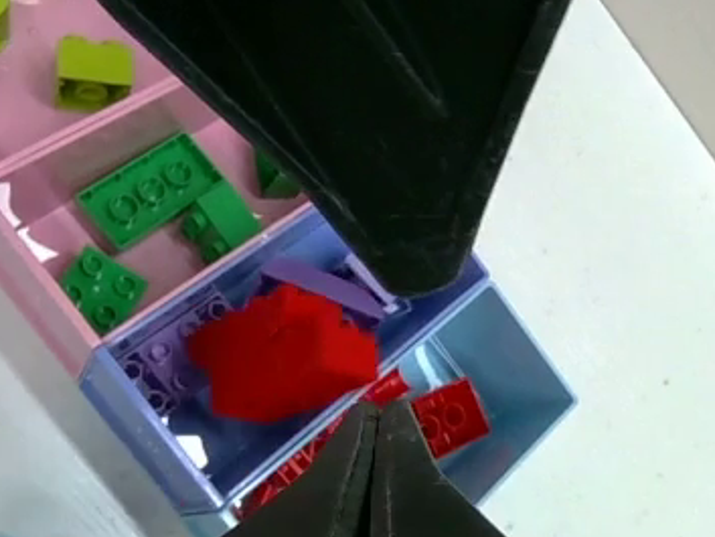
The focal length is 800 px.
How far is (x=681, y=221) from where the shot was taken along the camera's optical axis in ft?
1.78

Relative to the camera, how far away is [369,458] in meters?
0.11

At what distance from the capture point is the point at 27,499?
336 millimetres

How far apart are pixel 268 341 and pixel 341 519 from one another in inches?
8.66

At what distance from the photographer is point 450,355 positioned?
1.403 feet

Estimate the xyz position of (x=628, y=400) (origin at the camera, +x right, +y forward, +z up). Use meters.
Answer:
(0.167, 0.479, -0.081)

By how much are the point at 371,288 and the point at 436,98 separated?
0.919 feet

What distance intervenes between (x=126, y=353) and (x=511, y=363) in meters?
0.18

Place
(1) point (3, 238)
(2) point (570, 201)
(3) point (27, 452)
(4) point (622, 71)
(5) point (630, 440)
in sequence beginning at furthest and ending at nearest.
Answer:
1. (4) point (622, 71)
2. (2) point (570, 201)
3. (5) point (630, 440)
4. (3) point (27, 452)
5. (1) point (3, 238)

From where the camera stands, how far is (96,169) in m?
0.36

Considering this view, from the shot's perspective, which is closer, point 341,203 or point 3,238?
point 341,203

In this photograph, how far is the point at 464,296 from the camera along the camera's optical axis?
368mm

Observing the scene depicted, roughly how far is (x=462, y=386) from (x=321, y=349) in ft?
0.47

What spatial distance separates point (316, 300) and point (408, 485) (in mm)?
207

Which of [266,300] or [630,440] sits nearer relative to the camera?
[266,300]

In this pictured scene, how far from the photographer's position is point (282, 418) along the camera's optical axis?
0.34 metres

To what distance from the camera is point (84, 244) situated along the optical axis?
0.38 metres

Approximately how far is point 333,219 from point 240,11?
3.6 centimetres

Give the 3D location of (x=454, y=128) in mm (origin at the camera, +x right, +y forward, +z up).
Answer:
(14, 115, 20)

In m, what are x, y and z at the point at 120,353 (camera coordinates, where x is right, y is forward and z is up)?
(-0.095, 0.329, -0.035)

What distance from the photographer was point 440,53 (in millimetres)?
107

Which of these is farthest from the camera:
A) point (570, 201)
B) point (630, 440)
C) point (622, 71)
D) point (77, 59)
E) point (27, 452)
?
point (622, 71)

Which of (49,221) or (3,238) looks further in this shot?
(49,221)
